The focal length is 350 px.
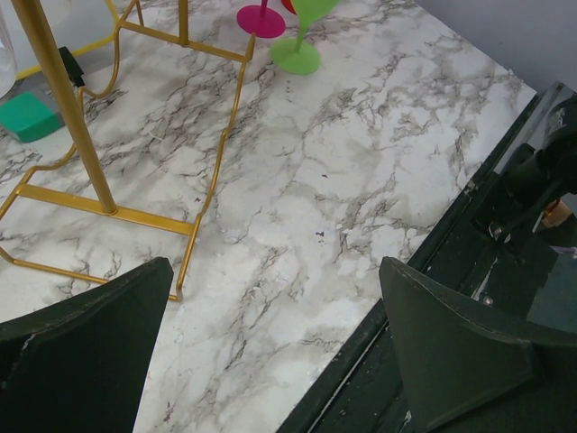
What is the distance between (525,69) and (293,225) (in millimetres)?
587

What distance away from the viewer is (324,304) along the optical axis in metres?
0.36

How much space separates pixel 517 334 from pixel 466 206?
1.434ft

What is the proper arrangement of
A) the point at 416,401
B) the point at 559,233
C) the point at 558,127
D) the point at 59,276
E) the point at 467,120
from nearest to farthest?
the point at 416,401 < the point at 59,276 < the point at 558,127 < the point at 559,233 < the point at 467,120

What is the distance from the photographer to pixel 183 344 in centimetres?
31.1

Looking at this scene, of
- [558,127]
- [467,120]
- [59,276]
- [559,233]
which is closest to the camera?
[59,276]

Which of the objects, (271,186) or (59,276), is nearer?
(59,276)

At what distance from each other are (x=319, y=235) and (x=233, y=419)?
0.20 m

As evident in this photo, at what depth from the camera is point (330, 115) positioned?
47.9 centimetres

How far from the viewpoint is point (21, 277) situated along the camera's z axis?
305 millimetres

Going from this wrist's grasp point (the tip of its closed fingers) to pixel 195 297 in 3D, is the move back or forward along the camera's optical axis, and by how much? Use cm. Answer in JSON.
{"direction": "forward", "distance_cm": 18.2}

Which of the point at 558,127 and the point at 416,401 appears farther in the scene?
the point at 558,127

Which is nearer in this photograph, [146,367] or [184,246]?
[146,367]

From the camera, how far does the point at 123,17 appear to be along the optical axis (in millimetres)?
407

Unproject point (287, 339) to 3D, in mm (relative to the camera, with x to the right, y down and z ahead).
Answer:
(-4, 112, 334)

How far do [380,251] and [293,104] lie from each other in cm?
22.5

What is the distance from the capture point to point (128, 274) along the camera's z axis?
0.12m

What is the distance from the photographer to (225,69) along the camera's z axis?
47.3 cm

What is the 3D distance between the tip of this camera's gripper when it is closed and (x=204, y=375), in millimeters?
205

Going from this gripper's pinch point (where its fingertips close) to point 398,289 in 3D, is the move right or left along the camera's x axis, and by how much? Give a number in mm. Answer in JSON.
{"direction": "right", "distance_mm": 45}

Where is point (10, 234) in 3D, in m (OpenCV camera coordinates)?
(-0.256, 0.013, 0.318)

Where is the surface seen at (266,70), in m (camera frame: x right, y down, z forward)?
(-0.035, -0.209, 0.490)

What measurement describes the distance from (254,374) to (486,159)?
0.44 metres

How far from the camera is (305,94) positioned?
48.6 centimetres

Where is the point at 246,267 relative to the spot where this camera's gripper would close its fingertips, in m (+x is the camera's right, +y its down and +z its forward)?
(-0.038, 0.028, 0.207)

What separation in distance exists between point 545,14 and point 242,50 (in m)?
0.52

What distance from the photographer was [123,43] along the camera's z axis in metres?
0.45
